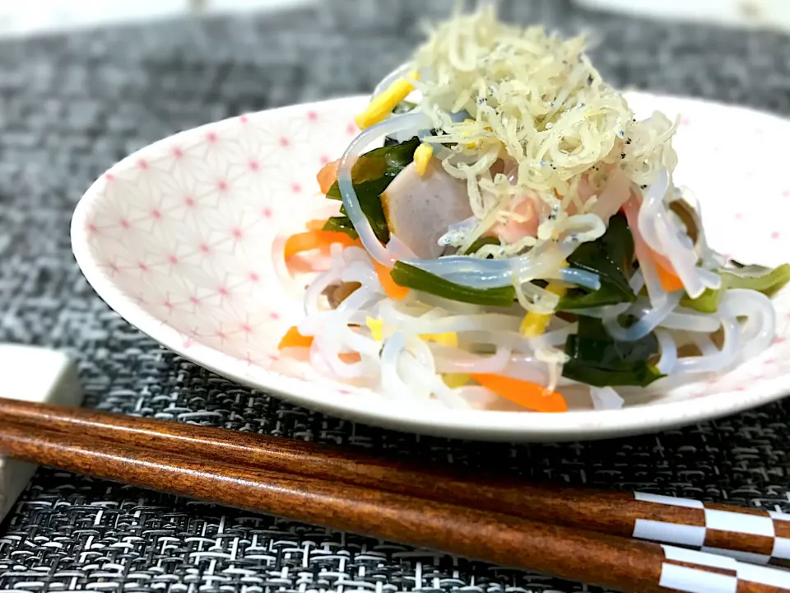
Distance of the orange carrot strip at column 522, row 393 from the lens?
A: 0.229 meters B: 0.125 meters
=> A
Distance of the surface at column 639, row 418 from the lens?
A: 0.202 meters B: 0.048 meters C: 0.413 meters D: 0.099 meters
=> A
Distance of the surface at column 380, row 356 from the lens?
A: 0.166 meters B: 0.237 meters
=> B
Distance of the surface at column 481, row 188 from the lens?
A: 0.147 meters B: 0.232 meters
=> B
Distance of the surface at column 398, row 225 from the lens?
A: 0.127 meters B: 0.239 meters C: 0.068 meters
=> B
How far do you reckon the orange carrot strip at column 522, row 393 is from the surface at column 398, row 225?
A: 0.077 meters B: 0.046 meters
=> B
